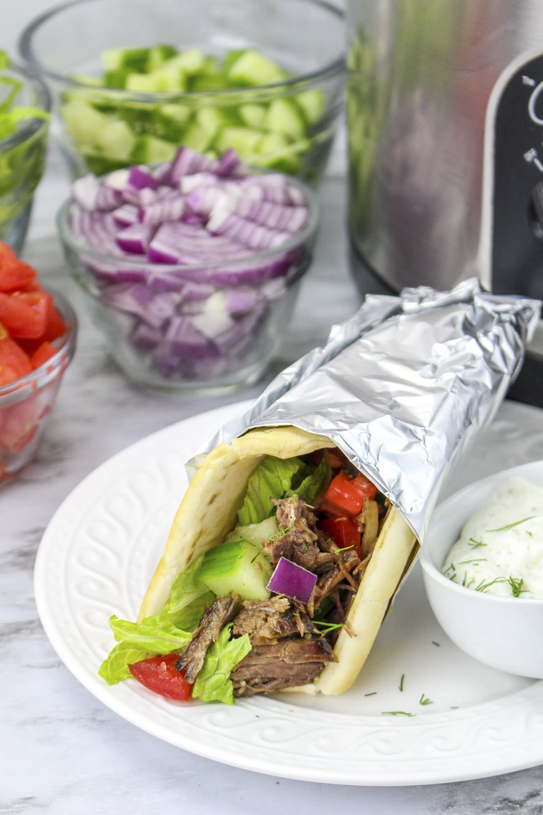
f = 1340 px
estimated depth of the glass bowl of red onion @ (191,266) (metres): 0.585
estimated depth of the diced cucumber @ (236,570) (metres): 0.471
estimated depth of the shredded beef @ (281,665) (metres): 0.460
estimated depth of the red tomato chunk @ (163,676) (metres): 0.453
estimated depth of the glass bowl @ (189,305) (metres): 0.600
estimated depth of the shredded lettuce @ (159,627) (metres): 0.468
